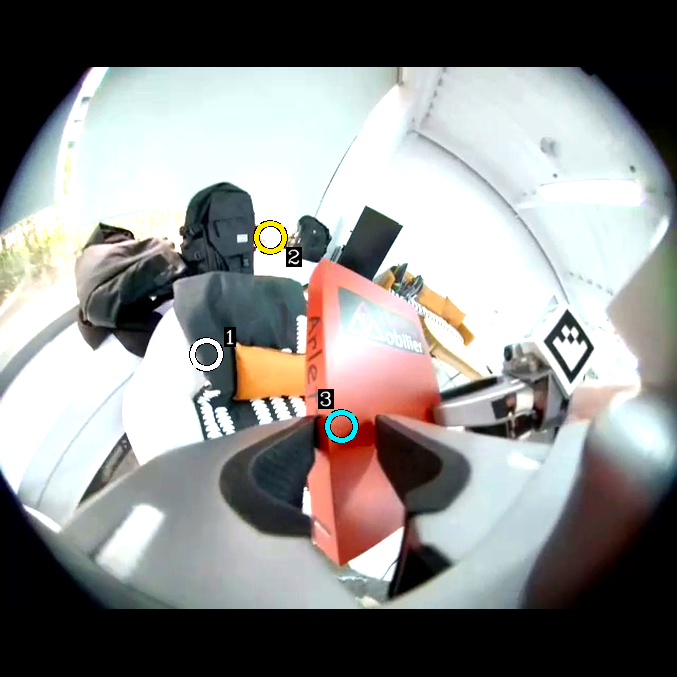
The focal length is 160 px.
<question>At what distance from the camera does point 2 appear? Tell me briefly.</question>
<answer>About 101.6 cm.</answer>
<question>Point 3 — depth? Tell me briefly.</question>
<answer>Roughly 9.4 cm from the viewpoint.</answer>
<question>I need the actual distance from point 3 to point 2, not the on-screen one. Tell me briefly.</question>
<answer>Close to 134.7 cm.</answer>
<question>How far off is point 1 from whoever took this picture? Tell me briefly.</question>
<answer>Depth: 34.6 cm.</answer>
